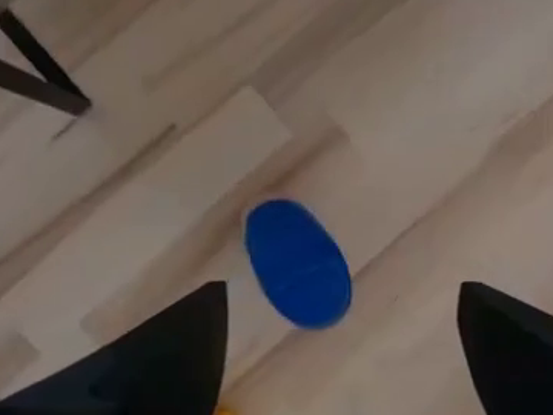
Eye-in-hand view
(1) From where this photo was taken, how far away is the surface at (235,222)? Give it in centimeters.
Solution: 31.1
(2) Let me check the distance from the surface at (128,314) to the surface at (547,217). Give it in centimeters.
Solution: 28.1
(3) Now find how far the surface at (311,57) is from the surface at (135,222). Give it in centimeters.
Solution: 14.7
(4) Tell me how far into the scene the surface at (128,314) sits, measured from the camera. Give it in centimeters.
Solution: 31.1
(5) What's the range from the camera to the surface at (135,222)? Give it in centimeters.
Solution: 30.7
